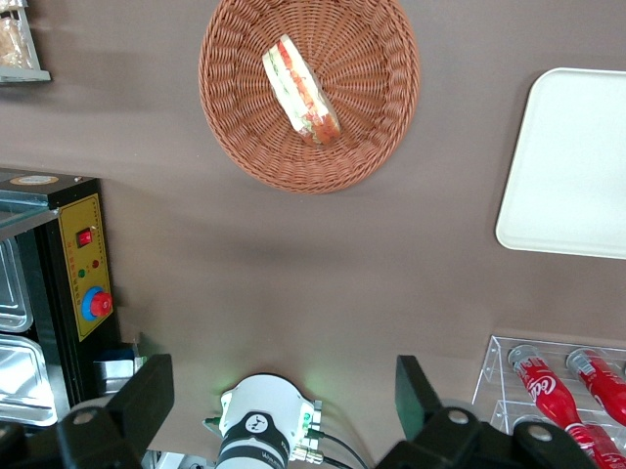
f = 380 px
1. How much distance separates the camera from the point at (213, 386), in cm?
~77.2 cm
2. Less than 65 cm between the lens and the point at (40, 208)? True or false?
true
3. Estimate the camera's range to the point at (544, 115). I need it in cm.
~53.6 cm
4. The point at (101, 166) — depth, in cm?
~62.2 cm
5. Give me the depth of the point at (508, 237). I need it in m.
~0.604 m
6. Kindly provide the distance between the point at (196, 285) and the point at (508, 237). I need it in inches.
~21.2 in
